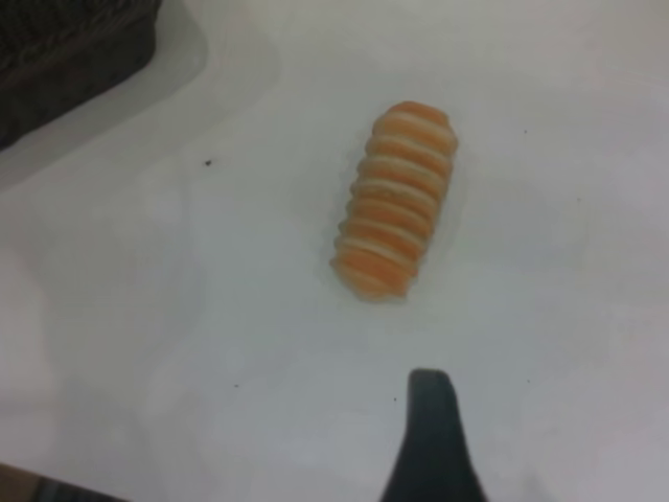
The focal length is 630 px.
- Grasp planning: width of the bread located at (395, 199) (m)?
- Probably around 0.061 m.
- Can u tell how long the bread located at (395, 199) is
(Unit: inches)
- 5.7 in, roughly.
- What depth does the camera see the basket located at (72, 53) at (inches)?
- I'd say 17.8 in.
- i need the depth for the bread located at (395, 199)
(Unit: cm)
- That's 41.8 cm.
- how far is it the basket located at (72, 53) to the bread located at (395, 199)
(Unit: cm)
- Around 25.0 cm, point to point.
